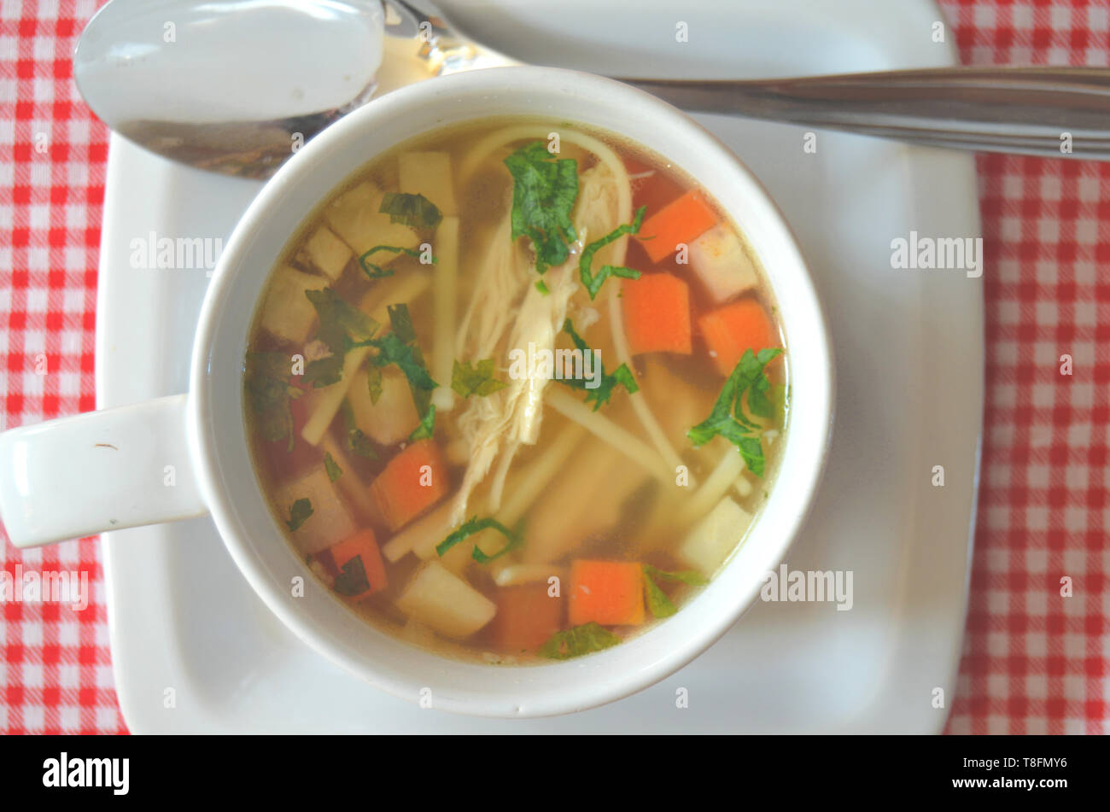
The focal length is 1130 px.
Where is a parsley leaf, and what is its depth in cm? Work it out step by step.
Pixel: (544, 202)
Endpoints: (535, 141), (552, 264)
Span in pixels = sqrt((552 - 535)^2 + (264 - 141)^2) = 124 px
Physical span: about 2.2 cm
Distance from the camera = focal length * physical span / span in pixels = 1130 * 2.2 / 124 = 20.0 cm
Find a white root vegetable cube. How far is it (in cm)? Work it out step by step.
Pixel: (445, 603)
Endpoints: (406, 586), (489, 620)
Span in pixels = sqrt((489 - 406)^2 + (620 - 586)^2) = 90 px
Physical span: about 1.6 cm
Distance from the camera = focal length * physical span / span in pixels = 1130 * 1.6 / 90 = 20.1 cm
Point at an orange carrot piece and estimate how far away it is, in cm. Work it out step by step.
Pixel: (411, 482)
Endpoints: (385, 522), (439, 446)
Span in pixels = sqrt((439 - 385)^2 + (522 - 446)^2) = 93 px
Physical span: about 1.6 cm
Distance from the camera = focal length * physical span / span in pixels = 1130 * 1.6 / 93 = 19.4 cm
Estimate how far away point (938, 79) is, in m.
0.201
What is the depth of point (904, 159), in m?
0.206
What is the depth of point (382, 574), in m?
0.199
